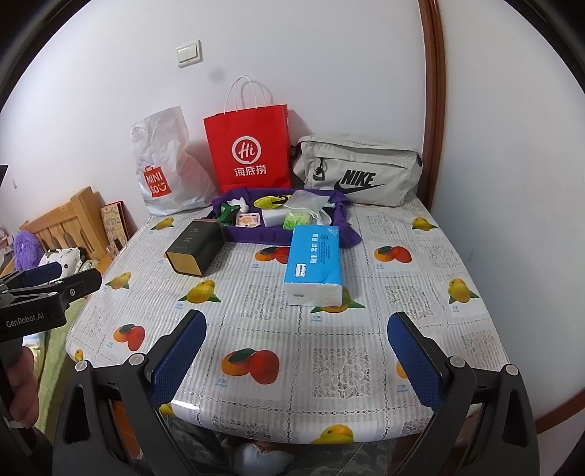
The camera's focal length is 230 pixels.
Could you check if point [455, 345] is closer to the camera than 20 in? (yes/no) yes
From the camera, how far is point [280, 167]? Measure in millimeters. Point [280, 167] sits about 623 mm away.
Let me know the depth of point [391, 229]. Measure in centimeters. That's 51.3 cm.
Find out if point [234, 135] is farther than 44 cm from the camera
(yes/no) yes
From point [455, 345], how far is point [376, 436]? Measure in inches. The distance is about 7.3 in.
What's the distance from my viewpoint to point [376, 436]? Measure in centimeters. Roughly 19.2 cm from the viewpoint.
